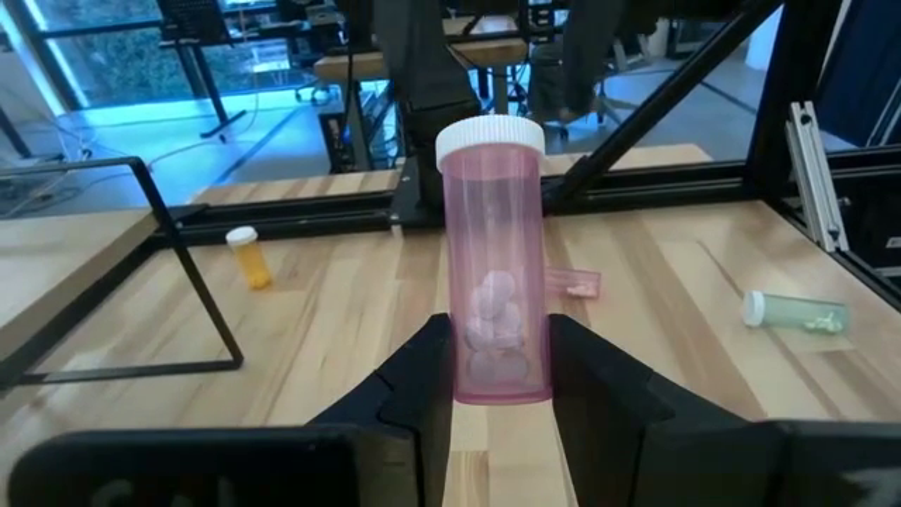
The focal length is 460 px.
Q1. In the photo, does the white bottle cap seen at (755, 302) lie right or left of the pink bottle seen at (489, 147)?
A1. right

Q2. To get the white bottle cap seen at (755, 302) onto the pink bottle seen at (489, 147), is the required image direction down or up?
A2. up

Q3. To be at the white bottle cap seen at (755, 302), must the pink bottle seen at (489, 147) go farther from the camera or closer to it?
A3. farther

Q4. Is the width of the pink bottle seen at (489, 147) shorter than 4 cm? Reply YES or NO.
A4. YES

